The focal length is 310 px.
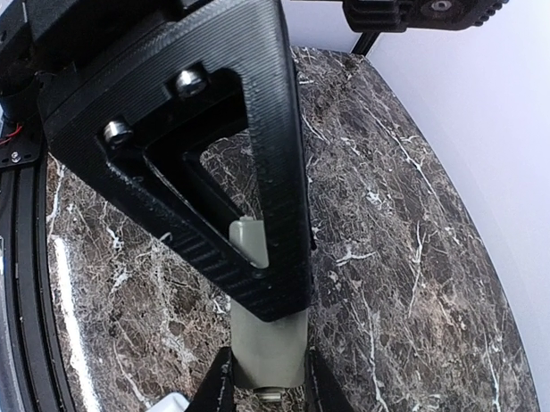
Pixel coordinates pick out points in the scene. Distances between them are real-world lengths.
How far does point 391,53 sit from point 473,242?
0.501 metres

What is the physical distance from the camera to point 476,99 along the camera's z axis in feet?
1.682

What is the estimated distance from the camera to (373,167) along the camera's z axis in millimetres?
505

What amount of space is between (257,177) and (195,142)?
34 millimetres

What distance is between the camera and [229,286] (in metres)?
0.082

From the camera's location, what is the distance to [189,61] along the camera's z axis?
60 millimetres

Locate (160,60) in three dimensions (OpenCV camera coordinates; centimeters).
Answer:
(-2.5, -3.2, 5.9)

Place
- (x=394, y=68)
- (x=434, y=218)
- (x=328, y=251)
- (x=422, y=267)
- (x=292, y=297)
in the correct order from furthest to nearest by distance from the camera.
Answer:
(x=394, y=68)
(x=434, y=218)
(x=422, y=267)
(x=328, y=251)
(x=292, y=297)

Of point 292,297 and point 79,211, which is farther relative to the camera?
point 79,211

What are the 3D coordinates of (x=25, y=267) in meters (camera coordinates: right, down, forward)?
(-0.274, 0.068, 0.254)

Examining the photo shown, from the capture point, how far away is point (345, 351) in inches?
13.13

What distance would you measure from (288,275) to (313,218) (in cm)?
33.5

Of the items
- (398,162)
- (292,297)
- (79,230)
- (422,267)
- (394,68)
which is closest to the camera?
(292,297)

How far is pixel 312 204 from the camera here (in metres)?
0.422

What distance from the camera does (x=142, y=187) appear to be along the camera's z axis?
0.238ft

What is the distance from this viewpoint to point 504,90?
1.480ft

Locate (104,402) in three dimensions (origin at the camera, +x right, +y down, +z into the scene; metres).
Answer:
(-0.166, 0.194, 0.224)

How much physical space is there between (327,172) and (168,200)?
0.402 m

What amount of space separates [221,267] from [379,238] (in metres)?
0.392

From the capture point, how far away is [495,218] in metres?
0.518

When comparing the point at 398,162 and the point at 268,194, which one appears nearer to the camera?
the point at 268,194

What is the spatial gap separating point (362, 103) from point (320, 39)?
0.240m

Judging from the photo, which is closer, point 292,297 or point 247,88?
point 247,88
